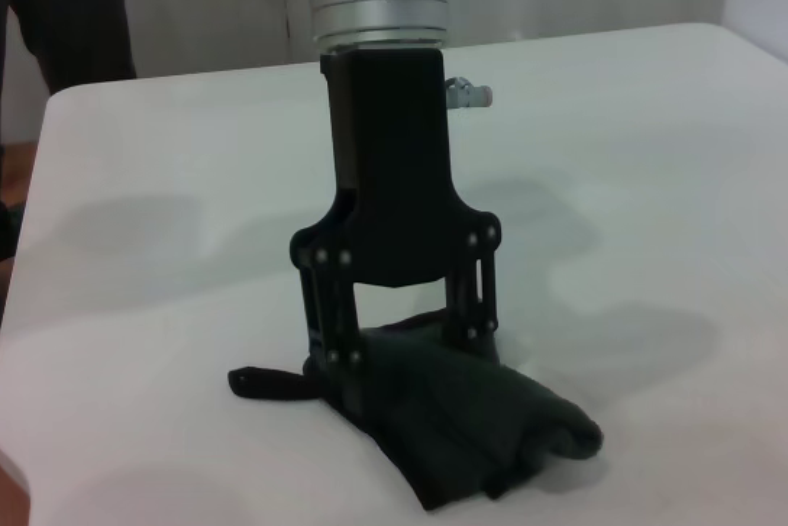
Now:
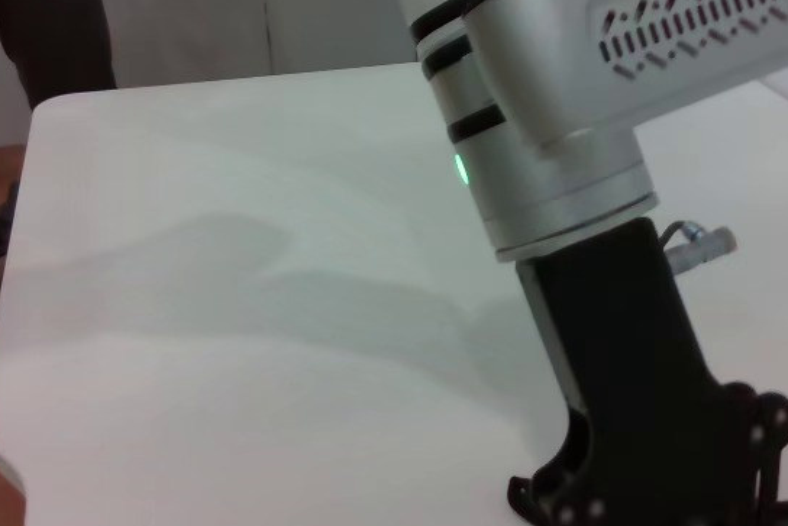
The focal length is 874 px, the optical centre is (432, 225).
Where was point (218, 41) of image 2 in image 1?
[237, 37]
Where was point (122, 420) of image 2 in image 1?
[126, 415]
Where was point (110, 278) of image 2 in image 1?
[119, 269]
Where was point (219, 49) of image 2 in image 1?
[239, 46]
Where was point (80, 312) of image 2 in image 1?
[87, 303]
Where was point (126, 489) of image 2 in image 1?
[129, 485]
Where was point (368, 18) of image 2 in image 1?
hidden
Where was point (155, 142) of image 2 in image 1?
[168, 132]
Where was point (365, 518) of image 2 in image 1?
[377, 519]
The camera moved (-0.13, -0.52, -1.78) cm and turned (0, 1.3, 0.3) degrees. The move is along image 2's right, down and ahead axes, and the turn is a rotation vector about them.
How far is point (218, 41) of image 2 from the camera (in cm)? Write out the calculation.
In image 1: (237, 37)
Lens distortion: small
Corrected for the turn = (237, 37) rotated by (0, -1.3, -0.3) degrees = (215, 37)
Shift in y = 37 - 41 = -4 px, too small to triangulate
Estimated depth: about 185.9 cm
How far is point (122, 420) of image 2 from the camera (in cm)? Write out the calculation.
In image 1: (126, 415)
Lens distortion: small
Corrected for the turn = (126, 415) rotated by (0, -1.3, -0.3) degrees = (105, 418)
Shift in x = 105 - 122 = -17 px
Pixels from centre = 105 - 432 = -327 px
Depth = (focal length * move right - pixels from centre * move ahead) / shift = (874 * (-0.13) - (-327) * (-1.78)) / (-17) = (-113.62 - 582.06) / (-17) = -695.68 / (-17) = 40.9 cm
